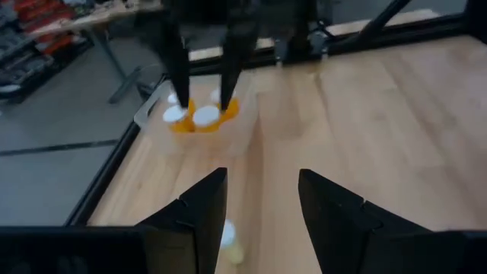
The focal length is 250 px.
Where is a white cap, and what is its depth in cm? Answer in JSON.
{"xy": [175, 113], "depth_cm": 41.8}
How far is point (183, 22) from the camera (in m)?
0.227
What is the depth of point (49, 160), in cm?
207.0
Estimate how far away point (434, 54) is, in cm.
51.2
